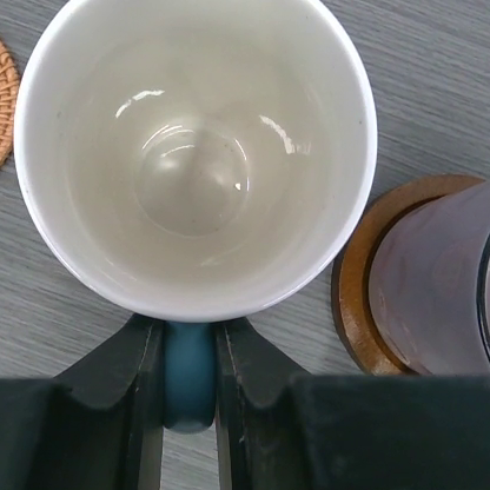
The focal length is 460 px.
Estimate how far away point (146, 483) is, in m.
0.075
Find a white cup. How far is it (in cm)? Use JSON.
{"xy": [217, 60], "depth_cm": 13.0}
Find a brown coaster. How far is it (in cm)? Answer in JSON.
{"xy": [371, 353], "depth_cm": 20.9}
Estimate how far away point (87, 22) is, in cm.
10.9
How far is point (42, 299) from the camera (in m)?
0.214
